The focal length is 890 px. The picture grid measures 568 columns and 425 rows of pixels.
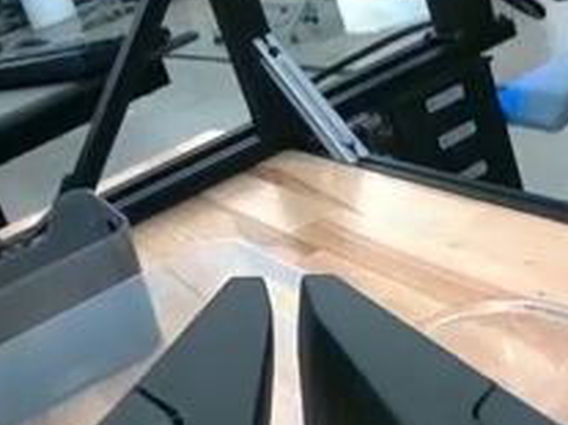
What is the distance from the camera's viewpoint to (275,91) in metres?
0.839

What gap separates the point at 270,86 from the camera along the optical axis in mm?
838

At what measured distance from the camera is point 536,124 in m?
1.106

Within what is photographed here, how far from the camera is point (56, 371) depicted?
51.4cm

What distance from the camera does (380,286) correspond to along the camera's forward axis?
54.6 centimetres

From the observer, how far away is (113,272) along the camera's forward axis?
536 millimetres

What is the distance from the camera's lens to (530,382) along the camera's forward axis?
421mm

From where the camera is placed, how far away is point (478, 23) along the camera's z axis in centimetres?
93.0

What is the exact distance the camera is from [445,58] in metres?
0.928
